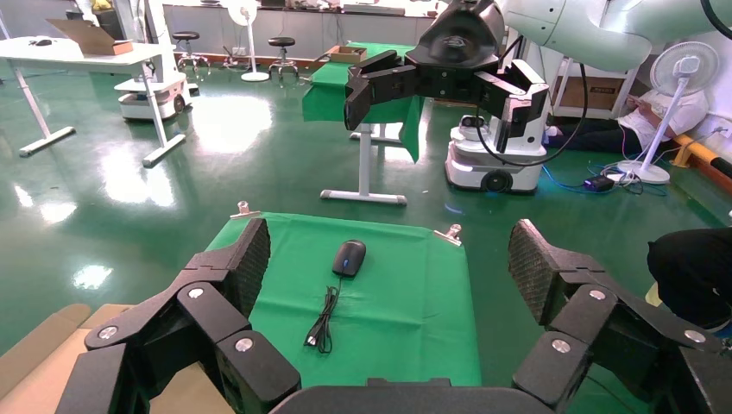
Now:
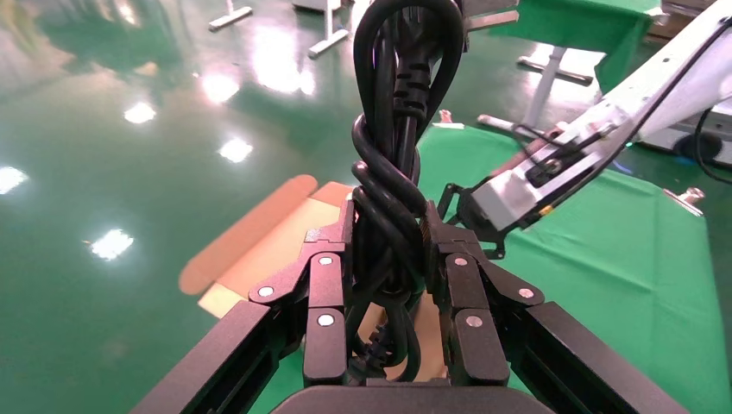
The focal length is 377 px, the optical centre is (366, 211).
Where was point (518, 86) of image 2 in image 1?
[353, 158]
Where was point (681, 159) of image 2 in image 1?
[489, 193]
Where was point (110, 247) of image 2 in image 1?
out of view
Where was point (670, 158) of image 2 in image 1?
[482, 194]
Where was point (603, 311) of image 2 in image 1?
[382, 357]
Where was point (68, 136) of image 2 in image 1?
out of view
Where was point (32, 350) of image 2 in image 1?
out of view
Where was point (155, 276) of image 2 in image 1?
out of view
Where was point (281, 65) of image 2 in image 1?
[114, 180]
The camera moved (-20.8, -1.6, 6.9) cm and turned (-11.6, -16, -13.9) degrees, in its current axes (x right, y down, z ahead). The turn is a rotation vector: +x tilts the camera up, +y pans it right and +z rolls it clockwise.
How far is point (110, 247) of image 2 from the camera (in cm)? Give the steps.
Same point in image 1: out of view, so can't triangulate
Estimated depth ≈ 59.9 cm
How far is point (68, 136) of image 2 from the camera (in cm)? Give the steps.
Same point in image 1: out of view, so can't triangulate
Estimated depth ≈ 78.1 cm
